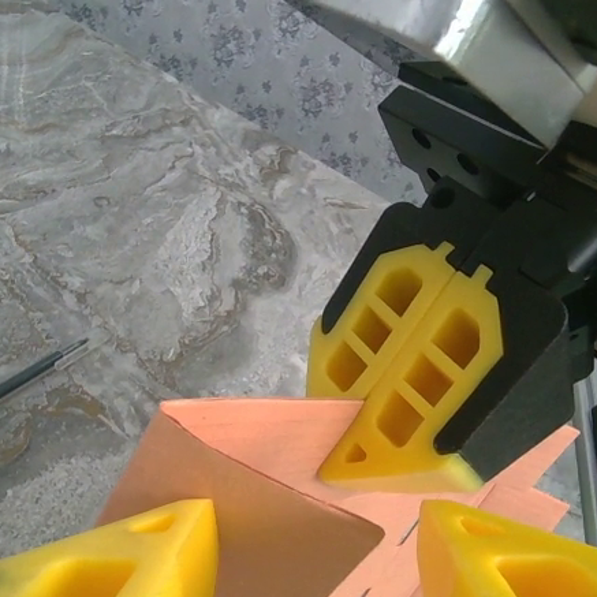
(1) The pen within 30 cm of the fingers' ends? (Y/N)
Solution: Y.
